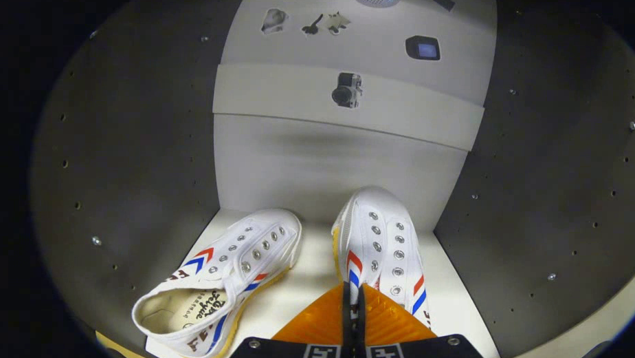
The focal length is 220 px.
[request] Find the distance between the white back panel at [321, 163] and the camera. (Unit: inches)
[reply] Approximately 10.7 in
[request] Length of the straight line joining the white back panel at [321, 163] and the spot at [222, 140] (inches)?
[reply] Approximately 5.2 in
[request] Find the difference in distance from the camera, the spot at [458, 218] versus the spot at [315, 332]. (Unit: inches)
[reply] Approximately 6.8 in
